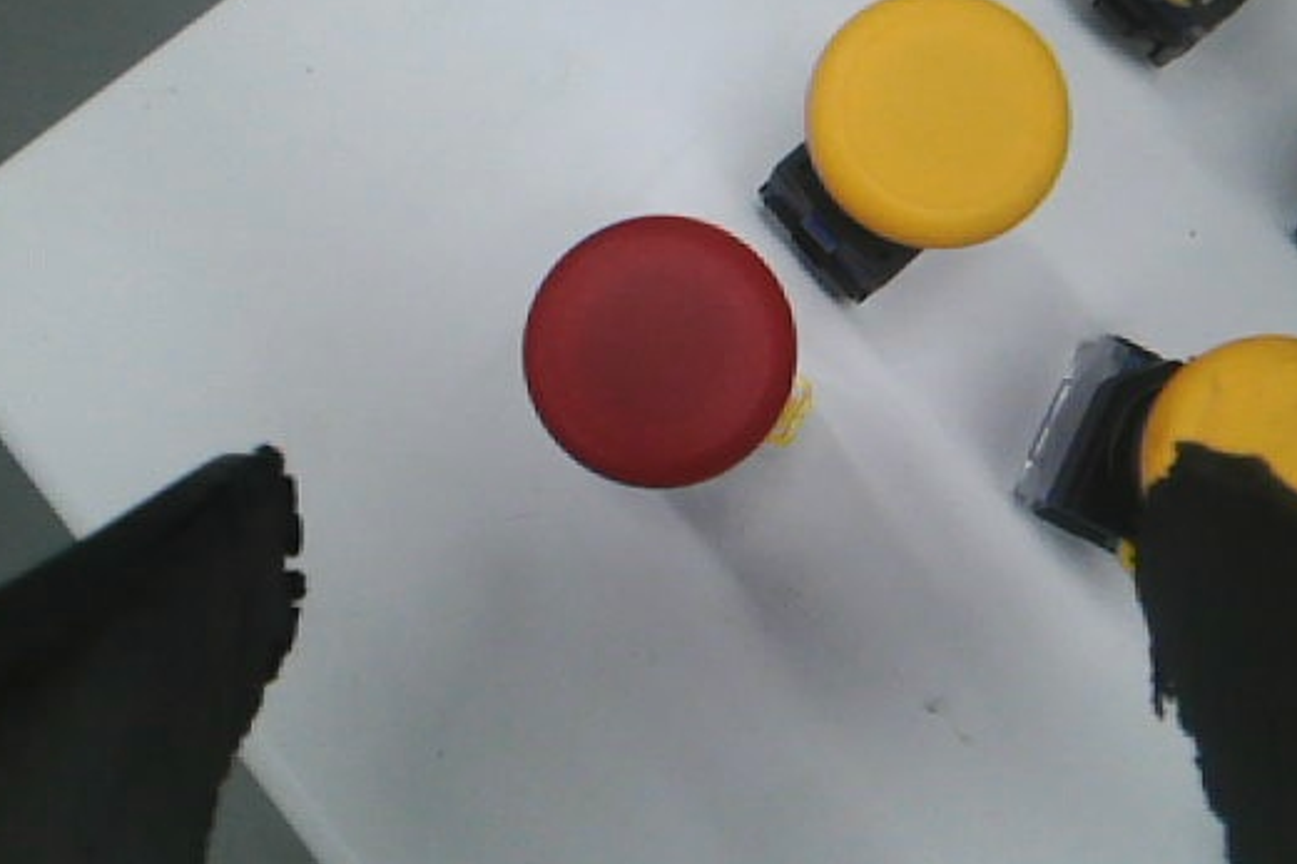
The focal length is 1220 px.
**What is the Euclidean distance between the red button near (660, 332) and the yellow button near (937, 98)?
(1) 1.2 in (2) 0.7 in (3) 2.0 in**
(3) 2.0 in

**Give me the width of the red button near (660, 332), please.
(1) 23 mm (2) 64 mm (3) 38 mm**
(3) 38 mm

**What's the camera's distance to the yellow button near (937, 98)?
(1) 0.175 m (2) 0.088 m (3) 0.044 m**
(1) 0.175 m

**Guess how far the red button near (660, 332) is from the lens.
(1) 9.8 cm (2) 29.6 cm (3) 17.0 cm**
(3) 17.0 cm

